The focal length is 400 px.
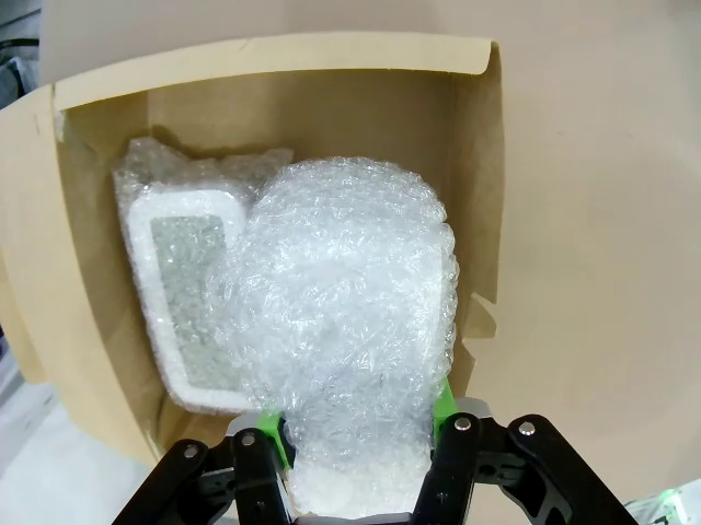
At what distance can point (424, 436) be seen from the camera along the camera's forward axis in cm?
12.0

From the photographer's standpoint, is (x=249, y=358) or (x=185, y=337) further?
(x=185, y=337)

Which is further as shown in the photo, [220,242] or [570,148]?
[570,148]

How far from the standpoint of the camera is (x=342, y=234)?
0.11m

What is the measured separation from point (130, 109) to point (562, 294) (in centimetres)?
29.9

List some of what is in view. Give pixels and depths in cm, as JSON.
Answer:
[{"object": "lumpy bubble-wrapped clock", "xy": [345, 329], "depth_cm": 11.1}]

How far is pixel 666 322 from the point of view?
0.839 ft

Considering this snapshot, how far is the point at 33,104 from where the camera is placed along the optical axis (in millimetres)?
133

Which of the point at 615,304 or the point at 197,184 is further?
the point at 615,304

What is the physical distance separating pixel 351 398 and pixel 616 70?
0.783 feet

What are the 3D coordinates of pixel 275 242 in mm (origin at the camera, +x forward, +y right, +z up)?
(116, -23, 8)

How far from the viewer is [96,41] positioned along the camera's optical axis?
0.632 feet

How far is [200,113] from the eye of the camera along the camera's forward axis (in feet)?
0.69

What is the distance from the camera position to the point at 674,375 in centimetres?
28.0

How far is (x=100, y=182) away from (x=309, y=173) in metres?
0.12

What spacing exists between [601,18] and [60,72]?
0.36m

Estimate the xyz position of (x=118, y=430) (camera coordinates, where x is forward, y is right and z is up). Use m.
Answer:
(0.215, -0.153, -0.106)

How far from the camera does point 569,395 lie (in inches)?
11.42
